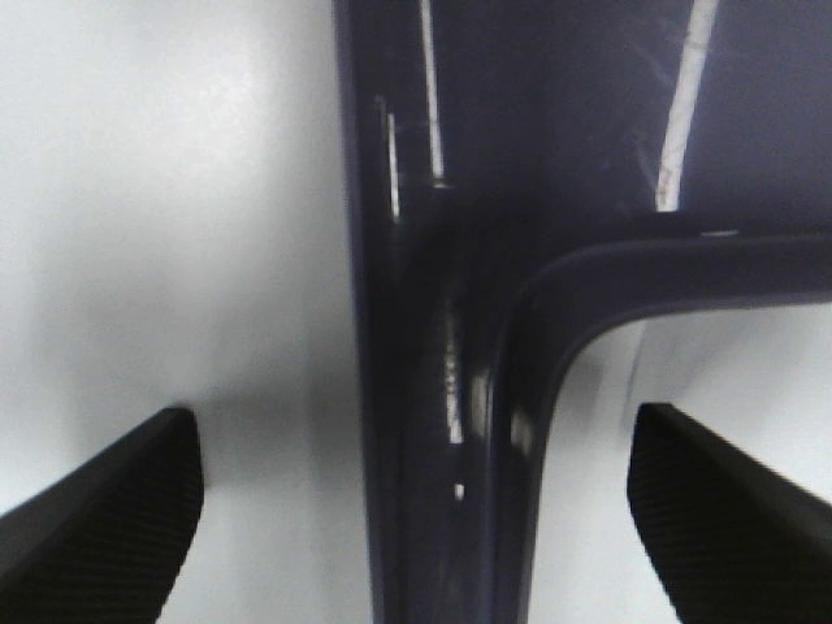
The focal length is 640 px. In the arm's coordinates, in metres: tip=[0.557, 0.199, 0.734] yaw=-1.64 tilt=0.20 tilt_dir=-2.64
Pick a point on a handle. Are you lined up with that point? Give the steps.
Handle: pixel (428, 389)
Spot straight below the gripper: (409, 430)
Offset right in the picture ≈ 0.004 m
Offset up in the picture ≈ 0.009 m
Picture right, in the arm's axes = (cos(yaw), sin(yaw)) = (cos(-1.64), sin(-1.64)) = (-0.069, -0.998)
Picture up, in the arm's axes = (-sin(yaw), cos(yaw)) = (0.998, -0.069)
Move = offset right × picture right + offset up × picture up = 0.004 × (-0.069, -0.998) + 0.009 × (0.998, -0.069) = (0.009, -0.005) m
Goal = tip + move = (0.557, 0.199) + (0.009, -0.005) = (0.566, 0.194) m
Length of the move = √(0.009² + (-0.005)²) = 0.010 m
Lined up (within 0.02 m)? 0.010 < 0.02, so yes
